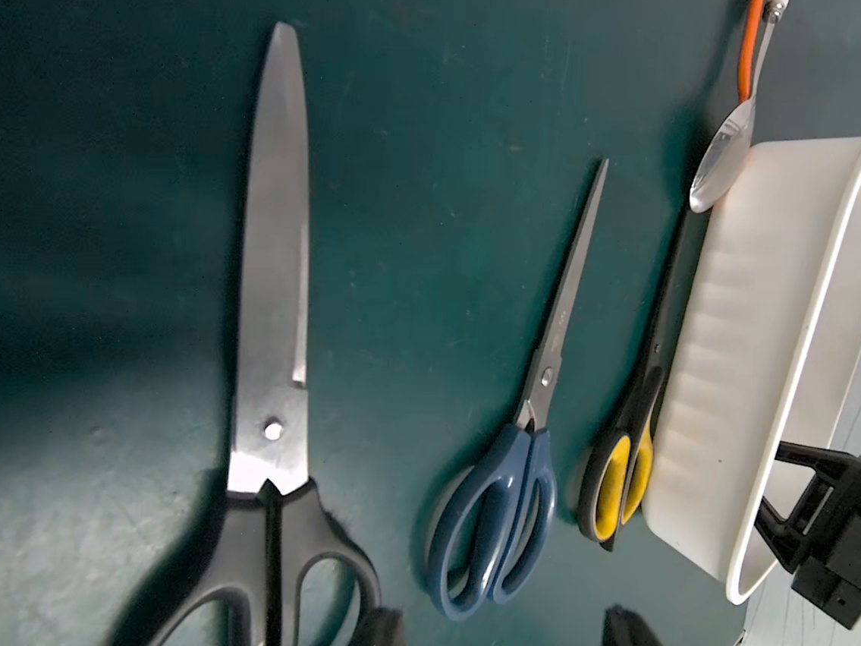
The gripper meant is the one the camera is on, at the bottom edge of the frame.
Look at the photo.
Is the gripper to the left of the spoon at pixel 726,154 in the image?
yes

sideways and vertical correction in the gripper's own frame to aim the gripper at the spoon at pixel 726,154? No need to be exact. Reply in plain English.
The in-plane displacement from the gripper axis to the spoon at pixel 726,154 amounts to 10 cm to the right and 6 cm up.

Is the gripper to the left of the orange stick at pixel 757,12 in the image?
yes

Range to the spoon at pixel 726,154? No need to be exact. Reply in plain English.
The camera is separated from the spoon at pixel 726,154 by 24 cm.

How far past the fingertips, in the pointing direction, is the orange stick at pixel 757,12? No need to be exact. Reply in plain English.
The forward offset of the orange stick at pixel 757,12 from the gripper's fingertips along the gripper's axis is 21 cm.

